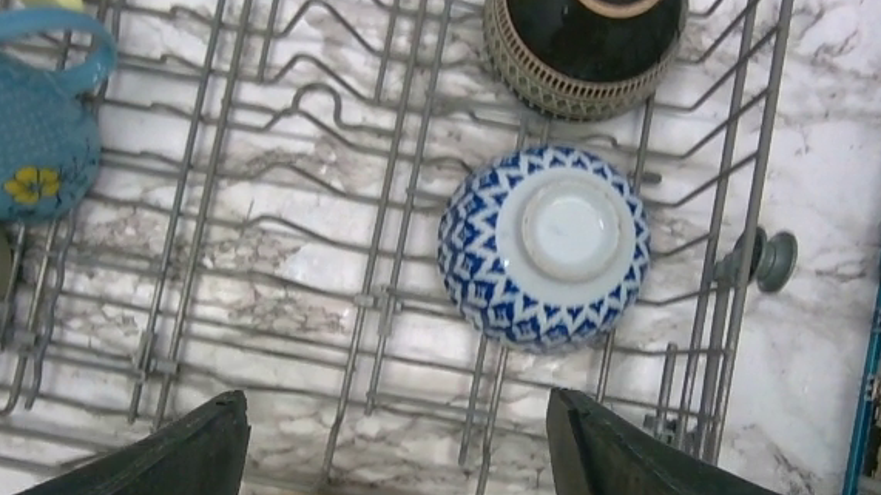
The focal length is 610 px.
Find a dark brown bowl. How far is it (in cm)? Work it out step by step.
Pixel: (587, 22)
Opposite edges: (483, 37), (679, 37)
Size in pixels = 679 - 483 = 196 px
Physical size ≈ 10.2 cm
Distance = focal length * physical size / size in pixels = 610 * 10.2 / 196 = 31.7 cm
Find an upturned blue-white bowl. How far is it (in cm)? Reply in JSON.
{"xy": [546, 244], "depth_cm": 28.3}
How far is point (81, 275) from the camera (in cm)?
35.0
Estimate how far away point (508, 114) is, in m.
0.36
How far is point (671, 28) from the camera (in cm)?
30.8
